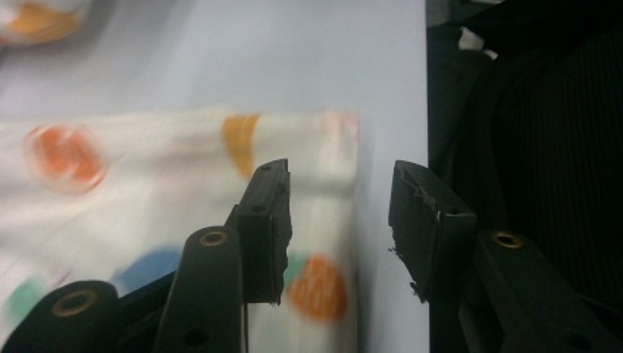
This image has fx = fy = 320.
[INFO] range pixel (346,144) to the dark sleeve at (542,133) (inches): 4.0
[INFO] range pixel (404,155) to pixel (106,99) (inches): 6.0
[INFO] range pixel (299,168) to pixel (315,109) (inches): 1.3
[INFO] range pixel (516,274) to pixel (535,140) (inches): 5.1
